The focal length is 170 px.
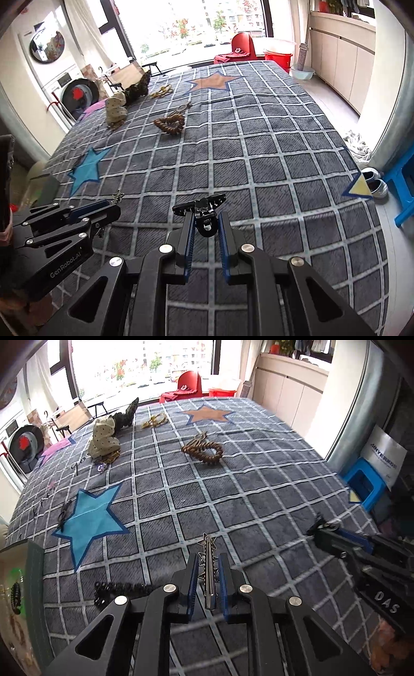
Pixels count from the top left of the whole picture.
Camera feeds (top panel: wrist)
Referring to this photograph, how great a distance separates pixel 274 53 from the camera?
4.281 feet

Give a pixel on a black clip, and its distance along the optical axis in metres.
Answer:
[203,205], 0.122 metres

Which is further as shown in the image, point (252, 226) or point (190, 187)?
point (190, 187)

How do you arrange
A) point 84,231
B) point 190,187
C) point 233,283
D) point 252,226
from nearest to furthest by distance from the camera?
point 233,283 < point 84,231 < point 252,226 < point 190,187

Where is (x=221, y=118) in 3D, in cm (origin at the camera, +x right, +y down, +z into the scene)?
(2.3, -8.1, 25.8)

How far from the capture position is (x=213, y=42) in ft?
5.429

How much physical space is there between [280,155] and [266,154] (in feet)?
0.058

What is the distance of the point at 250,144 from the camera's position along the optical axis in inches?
8.23

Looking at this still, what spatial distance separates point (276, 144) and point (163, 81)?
43.3 centimetres

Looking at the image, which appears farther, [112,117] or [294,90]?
[112,117]

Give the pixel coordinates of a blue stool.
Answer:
(409, 178)

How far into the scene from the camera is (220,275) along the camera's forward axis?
0.120m

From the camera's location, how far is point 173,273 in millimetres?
61

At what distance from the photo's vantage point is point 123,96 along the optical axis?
1.122ft

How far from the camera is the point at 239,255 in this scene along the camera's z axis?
0.071m

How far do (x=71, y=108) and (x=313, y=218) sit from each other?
6.674 ft

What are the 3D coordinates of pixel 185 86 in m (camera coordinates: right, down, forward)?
(-0.053, -0.208, 0.383)

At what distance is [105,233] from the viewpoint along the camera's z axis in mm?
167
